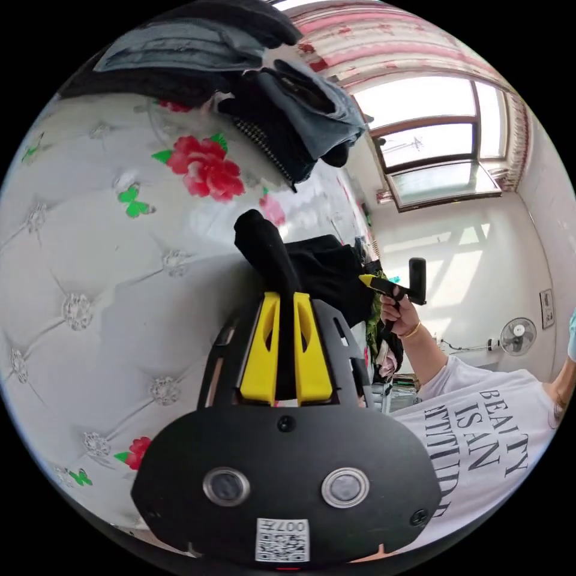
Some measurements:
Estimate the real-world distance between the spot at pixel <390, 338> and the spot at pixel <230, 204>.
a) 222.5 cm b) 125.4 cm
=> b) 125.4 cm
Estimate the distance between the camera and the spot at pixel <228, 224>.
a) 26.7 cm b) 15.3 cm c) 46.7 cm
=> a) 26.7 cm
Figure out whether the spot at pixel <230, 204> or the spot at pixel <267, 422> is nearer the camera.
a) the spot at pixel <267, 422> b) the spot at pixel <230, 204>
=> a) the spot at pixel <267, 422>
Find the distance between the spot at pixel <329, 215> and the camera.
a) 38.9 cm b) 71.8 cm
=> b) 71.8 cm
